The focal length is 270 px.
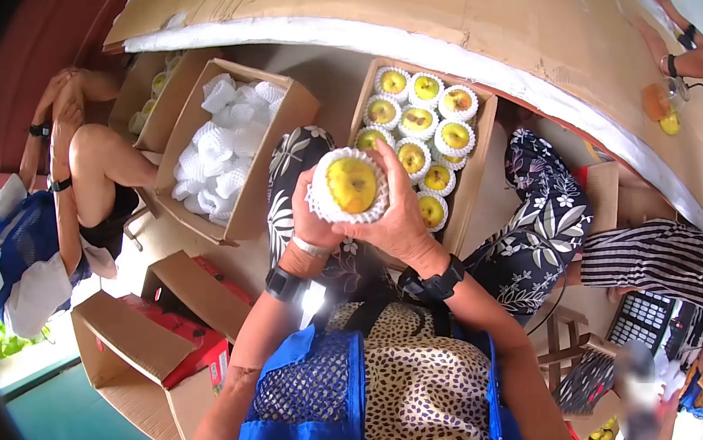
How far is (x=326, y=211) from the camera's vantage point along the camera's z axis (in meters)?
0.291

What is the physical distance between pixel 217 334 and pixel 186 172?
1.271 ft

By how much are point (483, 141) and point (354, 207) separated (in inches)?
13.39

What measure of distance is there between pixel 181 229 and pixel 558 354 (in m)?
1.303

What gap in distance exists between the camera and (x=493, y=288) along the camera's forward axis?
14.77 inches

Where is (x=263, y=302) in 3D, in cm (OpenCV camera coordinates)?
(-11.1, 10.2, 31.4)

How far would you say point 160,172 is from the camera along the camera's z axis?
56.7cm

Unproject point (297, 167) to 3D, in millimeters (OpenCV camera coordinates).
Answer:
(-88, -83, 422)

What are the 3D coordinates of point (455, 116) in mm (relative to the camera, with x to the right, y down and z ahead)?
(208, -210, 492)

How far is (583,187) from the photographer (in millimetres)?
549

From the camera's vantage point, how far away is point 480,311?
292mm

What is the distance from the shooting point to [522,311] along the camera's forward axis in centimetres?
35.3

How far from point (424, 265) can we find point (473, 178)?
0.265 m

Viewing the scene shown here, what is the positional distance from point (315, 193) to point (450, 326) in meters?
0.244

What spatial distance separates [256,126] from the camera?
601mm

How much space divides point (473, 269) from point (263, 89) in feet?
1.999

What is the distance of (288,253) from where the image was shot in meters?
0.317

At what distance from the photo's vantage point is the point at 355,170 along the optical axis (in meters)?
0.289
